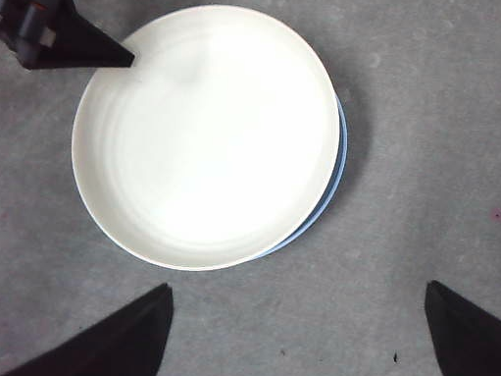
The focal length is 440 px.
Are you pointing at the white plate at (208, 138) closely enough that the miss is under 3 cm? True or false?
False
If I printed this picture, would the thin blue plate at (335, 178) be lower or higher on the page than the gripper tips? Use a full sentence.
The thin blue plate at (335, 178) is higher in the picture.
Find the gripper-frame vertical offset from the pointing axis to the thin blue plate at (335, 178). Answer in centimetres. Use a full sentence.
The gripper's vertical error to the thin blue plate at (335, 178), expressed in its own frame, is 4.4 cm down.
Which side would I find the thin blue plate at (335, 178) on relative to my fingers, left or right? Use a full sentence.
The lateral correction needed for the thin blue plate at (335, 178) is to the right.
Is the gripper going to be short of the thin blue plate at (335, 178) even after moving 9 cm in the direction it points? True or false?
True
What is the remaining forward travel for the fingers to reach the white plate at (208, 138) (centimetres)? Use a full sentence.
Counting only the direction the gripper points, the white plate at (208, 138) is ahead of the jaw tips by 25.7 cm.
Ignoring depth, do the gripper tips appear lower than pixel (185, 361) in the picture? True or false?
False.
